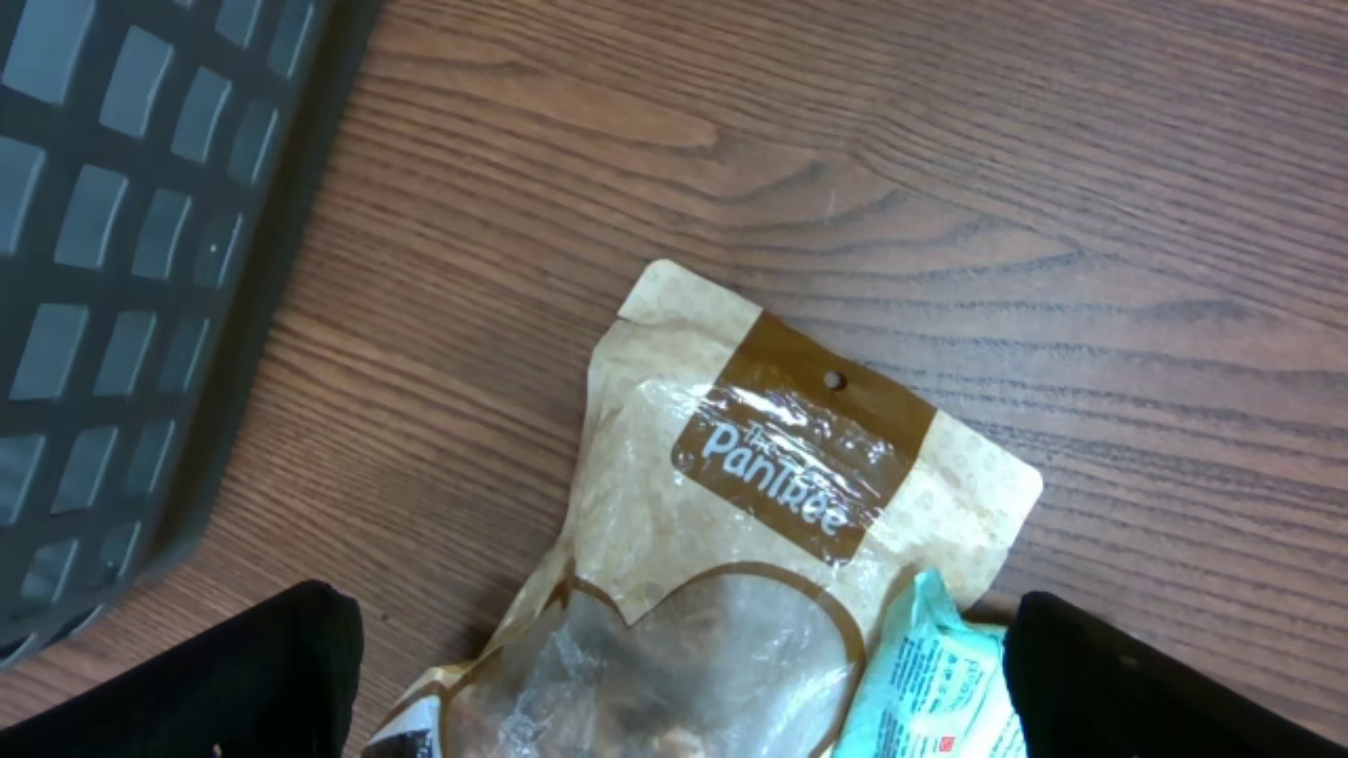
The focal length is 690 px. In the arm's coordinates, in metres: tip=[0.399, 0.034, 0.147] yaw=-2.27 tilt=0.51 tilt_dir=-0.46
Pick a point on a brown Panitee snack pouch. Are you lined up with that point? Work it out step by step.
Brown Panitee snack pouch: pixel (784, 485)
Going straight down, the gripper lands at: (724, 500)
Gap right in the image: about 0.020 m
Gap up in the image: about 0.005 m
Image right, in the arm's axes = (cos(yaw), sin(yaw)) = (cos(-2.27), sin(-2.27)) = (-0.644, -0.765)
Image up, in the arm's axes = (-sin(yaw), cos(yaw)) = (0.765, -0.644)
Move = gap right * image right + gap up * image up = 0.020 * (-0.644, -0.765) + 0.005 * (0.765, -0.644) = (-0.009, -0.019) m
Target = tip + move = (0.399, 0.034) + (-0.009, -0.019) = (0.390, 0.015) m
Distance to move = sqrt((-0.009)^2 + (-0.019)^2) = 0.021 m
Lined up (within 0.02 m)? 0.021 >= 0.02, so no
